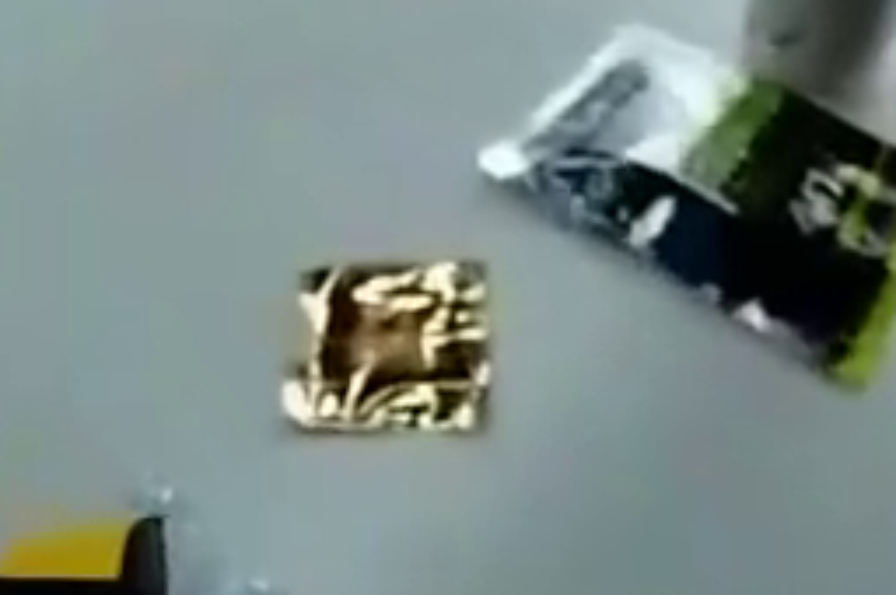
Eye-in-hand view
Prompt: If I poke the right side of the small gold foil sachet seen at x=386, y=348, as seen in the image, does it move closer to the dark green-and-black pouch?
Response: No

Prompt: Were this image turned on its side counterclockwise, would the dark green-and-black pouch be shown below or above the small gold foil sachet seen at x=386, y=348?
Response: Above

